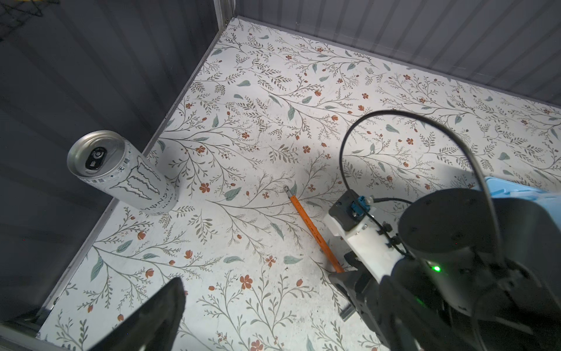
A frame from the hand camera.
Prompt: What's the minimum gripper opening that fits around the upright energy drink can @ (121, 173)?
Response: 5.8 centimeters

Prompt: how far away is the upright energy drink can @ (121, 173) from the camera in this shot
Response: 21.0 centimeters

